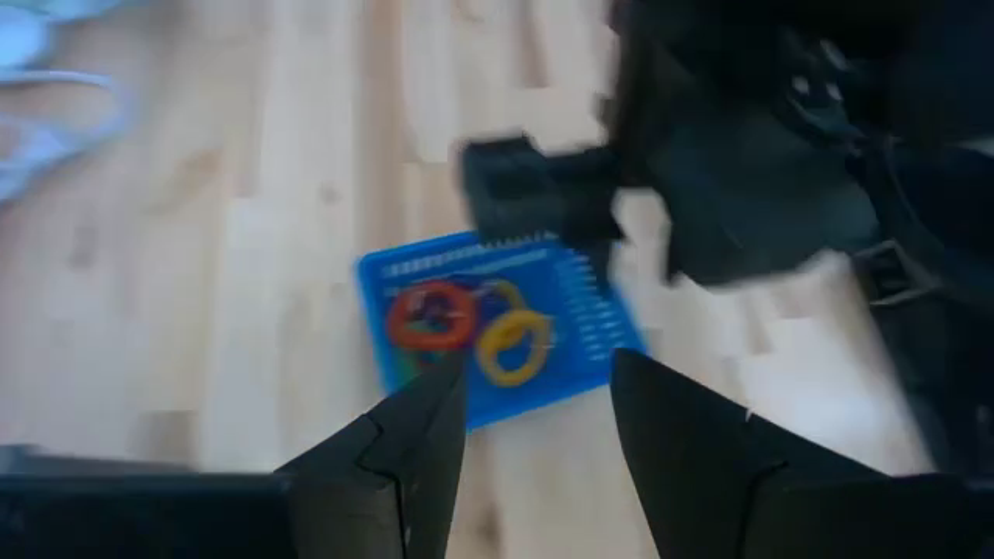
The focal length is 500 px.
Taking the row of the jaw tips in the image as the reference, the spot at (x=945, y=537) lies below it.
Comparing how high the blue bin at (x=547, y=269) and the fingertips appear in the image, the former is higher.
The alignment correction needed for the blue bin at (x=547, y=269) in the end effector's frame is 2.4 cm to the right and 6.1 cm down.
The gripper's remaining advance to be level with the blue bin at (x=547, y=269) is 25.6 cm.
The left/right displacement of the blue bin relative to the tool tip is 2.4 cm to the right.
